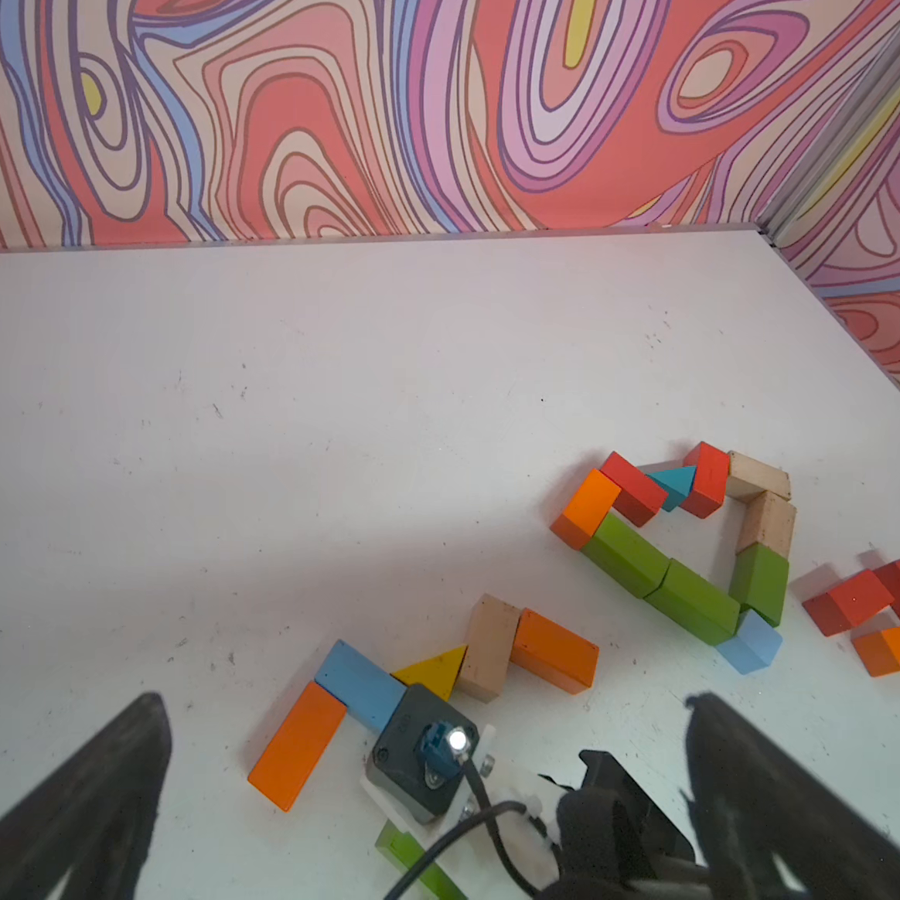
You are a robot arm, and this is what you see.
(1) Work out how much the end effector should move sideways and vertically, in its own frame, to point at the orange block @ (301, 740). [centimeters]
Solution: left: 7.1 centimeters, down: 21.1 centimeters
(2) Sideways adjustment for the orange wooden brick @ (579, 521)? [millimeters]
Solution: right: 133 millimeters
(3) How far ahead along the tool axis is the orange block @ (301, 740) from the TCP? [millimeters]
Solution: 138 millimeters
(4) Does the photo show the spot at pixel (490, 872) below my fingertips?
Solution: yes
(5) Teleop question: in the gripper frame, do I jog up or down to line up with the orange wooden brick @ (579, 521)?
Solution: down
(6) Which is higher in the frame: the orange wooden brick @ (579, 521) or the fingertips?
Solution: the orange wooden brick @ (579, 521)
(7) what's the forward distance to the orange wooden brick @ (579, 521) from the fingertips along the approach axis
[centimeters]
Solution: 29.0 centimeters
